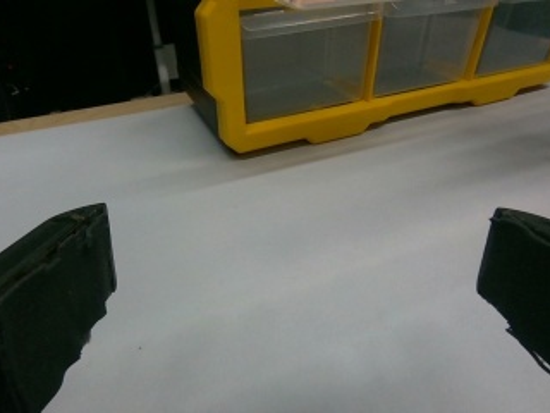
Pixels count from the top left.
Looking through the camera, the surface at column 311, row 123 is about 30.5 centimeters away.
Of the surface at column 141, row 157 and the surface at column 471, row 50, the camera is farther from the surface at column 471, row 50.
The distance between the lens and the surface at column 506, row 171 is 28.6 centimeters.
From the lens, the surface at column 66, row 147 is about 32.4 centimeters away.
